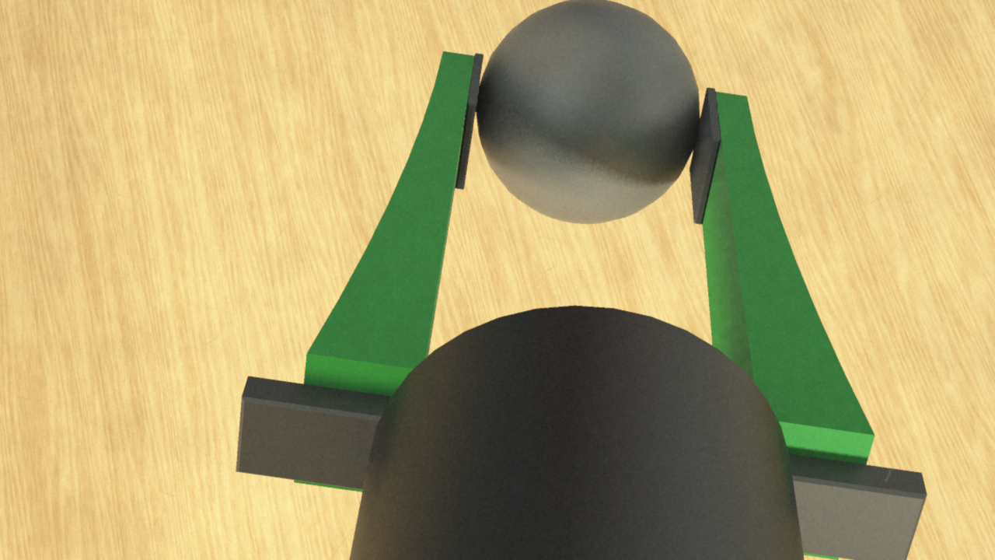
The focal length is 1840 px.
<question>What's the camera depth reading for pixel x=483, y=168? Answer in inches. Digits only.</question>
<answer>62.8</answer>
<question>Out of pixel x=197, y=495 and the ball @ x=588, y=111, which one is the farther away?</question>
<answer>pixel x=197, y=495</answer>
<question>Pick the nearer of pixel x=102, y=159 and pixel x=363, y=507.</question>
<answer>pixel x=363, y=507</answer>
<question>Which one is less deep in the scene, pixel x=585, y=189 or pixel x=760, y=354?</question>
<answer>pixel x=760, y=354</answer>
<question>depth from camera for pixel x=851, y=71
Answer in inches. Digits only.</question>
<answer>64.6</answer>
